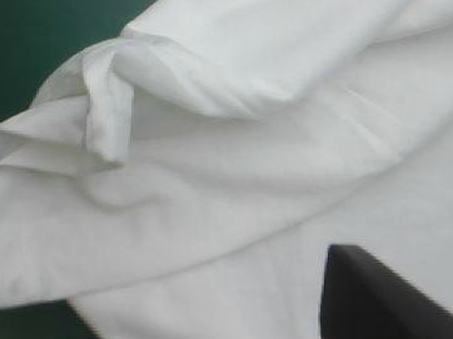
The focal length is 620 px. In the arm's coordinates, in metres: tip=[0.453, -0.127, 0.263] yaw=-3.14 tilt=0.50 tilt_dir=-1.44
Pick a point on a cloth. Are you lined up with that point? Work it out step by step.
Cloth: pixel (343, 81)
Going straight down, the gripper lands at: (181, 240)
Gap right in the image ≈ 0.080 m
Gap up in the image ≈ 0.074 m
Image right, in the arm's axes = (cos(yaw), sin(yaw)) = (cos(-3.14), sin(-3.14)) = (-1.000, -0.002)
Image up, in the arm's axes = (-sin(yaw), cos(yaw)) = (0.002, -1.000)
Move = gap right * image right + gap up * image up = 0.080 * (-1.000, -0.002) + 0.074 * (0.002, -1.000) = (-0.080, -0.074) m
New position = tip + move = (0.453, -0.127) + (-0.080, -0.074) = (0.373, -0.201) m
Length of the move = sqrt((-0.080)^2 + (-0.074)^2) = 0.109 m
Lined up (within 0.02 m)? 0.109 >= 0.02, so no
